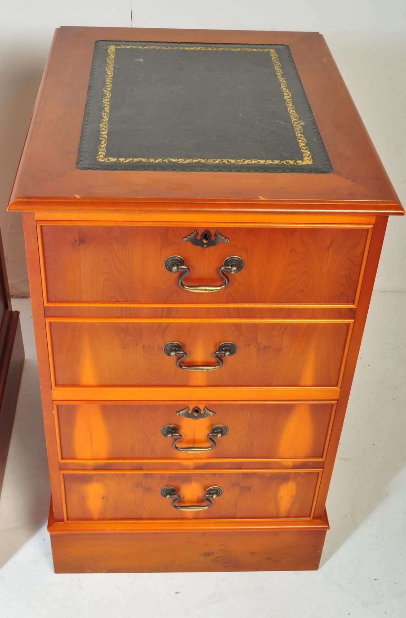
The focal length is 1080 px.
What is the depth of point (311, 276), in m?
1.513
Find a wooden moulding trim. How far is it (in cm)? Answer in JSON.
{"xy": [211, 206], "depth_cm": 142.3}
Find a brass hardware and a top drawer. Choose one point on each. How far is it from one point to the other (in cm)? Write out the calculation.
Brass hardware: at (185, 270), depth ≈ 148.5 cm
Top drawer: at (149, 278), depth ≈ 150.1 cm
Difference across the image ≈ 5.2 cm
Depth difference = 150.1 - 148.5 = 1.6 cm
Total distance = sqrt(difference across the image^2 + depth difference^2) = sqrt(5.2^2 + 1.6^2) = 5.4 cm
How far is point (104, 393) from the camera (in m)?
1.623
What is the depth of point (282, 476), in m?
1.745
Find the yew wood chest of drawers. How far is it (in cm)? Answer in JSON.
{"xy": [194, 291], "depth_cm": 149.9}
